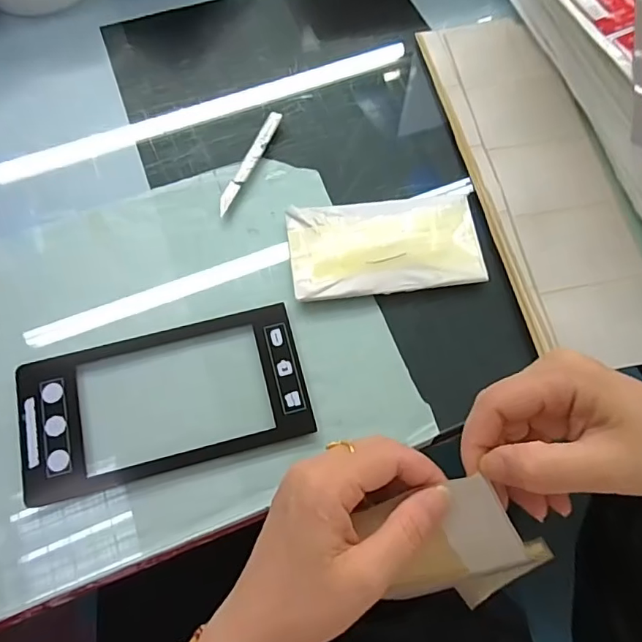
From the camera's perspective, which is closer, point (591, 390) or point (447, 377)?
point (591, 390)

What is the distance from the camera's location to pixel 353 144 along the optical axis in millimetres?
445

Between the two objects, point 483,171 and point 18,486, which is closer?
point 18,486

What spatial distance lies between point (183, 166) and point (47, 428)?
23.5cm

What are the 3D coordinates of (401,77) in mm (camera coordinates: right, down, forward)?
(74, -224, 466)

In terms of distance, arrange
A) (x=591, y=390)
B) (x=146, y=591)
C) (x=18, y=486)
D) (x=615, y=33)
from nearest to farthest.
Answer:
1. (x=591, y=390)
2. (x=18, y=486)
3. (x=615, y=33)
4. (x=146, y=591)

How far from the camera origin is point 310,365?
1.237ft

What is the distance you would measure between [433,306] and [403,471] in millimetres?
178

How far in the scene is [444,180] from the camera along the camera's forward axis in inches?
16.81

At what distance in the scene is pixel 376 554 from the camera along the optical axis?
0.226 metres

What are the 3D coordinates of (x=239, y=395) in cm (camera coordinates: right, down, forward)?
(-5.8, 5.3, 36.2)

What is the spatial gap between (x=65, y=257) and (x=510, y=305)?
0.353 meters

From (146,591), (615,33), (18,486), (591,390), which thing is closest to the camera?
(591,390)

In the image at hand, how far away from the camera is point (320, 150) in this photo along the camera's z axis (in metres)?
0.442

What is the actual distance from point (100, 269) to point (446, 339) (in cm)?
27.7

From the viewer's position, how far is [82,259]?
405 mm

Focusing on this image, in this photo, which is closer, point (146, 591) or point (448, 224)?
point (448, 224)

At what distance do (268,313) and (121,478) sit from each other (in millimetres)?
154

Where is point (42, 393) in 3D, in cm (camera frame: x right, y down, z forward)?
(-19.7, 5.1, 35.7)

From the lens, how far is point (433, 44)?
0.471m

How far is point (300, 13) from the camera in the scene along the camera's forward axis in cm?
60.0

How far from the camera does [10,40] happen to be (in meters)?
0.522

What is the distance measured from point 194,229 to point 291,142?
115 millimetres
